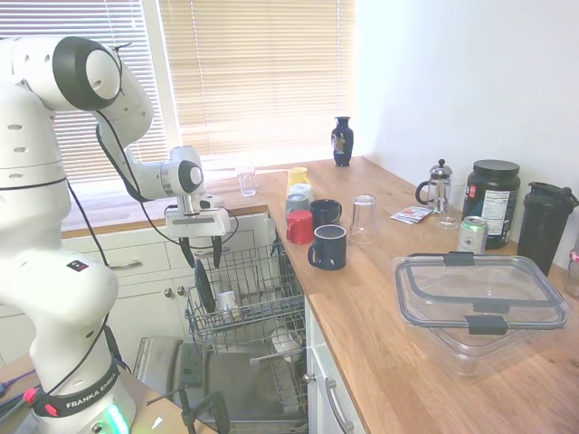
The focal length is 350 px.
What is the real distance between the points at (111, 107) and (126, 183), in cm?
27.4
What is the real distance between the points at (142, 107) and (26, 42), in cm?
20.9
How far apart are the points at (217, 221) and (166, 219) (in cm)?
17.1
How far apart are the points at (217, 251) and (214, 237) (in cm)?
4.7
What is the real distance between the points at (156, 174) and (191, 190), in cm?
9.1
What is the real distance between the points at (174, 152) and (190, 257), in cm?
31.5
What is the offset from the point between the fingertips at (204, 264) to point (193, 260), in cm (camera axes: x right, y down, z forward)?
-3.9, -0.9, 1.4
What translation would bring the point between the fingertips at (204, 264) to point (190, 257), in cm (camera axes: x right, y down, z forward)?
-4.4, -2.1, 0.2
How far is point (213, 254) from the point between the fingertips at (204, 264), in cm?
5.7
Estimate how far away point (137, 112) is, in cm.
68.9
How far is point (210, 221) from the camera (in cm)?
100.1
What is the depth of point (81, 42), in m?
0.502
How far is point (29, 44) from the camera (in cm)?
50.5
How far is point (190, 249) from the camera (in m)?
1.066
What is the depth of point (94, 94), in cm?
51.9
